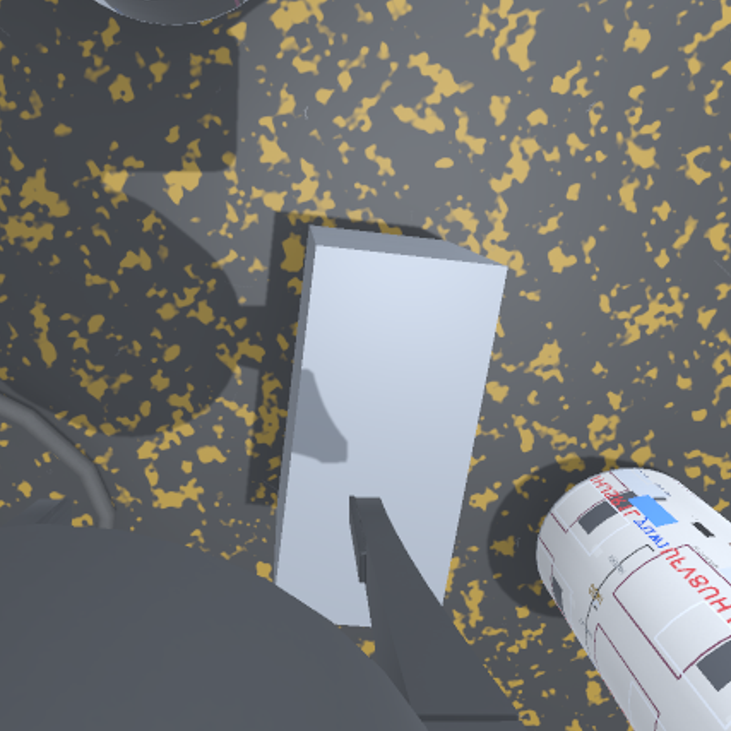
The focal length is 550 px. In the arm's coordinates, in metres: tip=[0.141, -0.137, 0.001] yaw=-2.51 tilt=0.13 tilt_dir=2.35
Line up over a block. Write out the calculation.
Block: at (380, 406)
Spot straight below the gripper: (241, 381)
Offset right in the image ~ 0.041 m
Offset up in the image ~ 0.014 m, after correcting for the viewing angle (in raw pixels, the point is below the landing spot)
Image right, in the arm's axes = (cos(yaw), sin(yaw)) = (cos(-2.51), sin(-2.51)) = (-0.807, -0.590)
Image up, in the arm's axes = (-sin(yaw), cos(yaw)) = (0.590, -0.807)
Move = offset right * image right + offset up * image up = 0.041 * (-0.807, -0.590) + 0.014 * (0.590, -0.807) = (-0.025, -0.035) m
Goal = tip + move = (0.141, -0.137) + (-0.025, -0.035) = (0.116, -0.172) m
Distance to move = sqrt((-0.025)**2 + (-0.035)**2) = 0.043 m
Lined up before the move (within 0.02 m)? 0.043 >= 0.02, so no
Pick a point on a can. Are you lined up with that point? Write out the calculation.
Can: at (716, 632)
Spot straight below the gripper: (241, 381)
Offset right in the image ~ 0.125 m
Offset up in the image ~ -0.042 m
Image right, in the arm's axes = (cos(yaw), sin(yaw)) = (cos(-2.51), sin(-2.51)) = (-0.807, -0.590)
Image up, in the arm's axes = (-sin(yaw), cos(yaw)) = (0.590, -0.807)
Move = offset right * image right + offset up * image up = 0.125 * (-0.807, -0.590) + (-0.042) * (0.590, -0.807) = (-0.126, -0.040) m
Goal = tip + move = (0.141, -0.137) + (-0.126, -0.040) = (0.015, -0.177) m
Distance to move = sqrt((-0.126)**2 + (-0.040)**2) = 0.132 m
Lined up (within 0.02 m)? 0.132 >= 0.02, so no
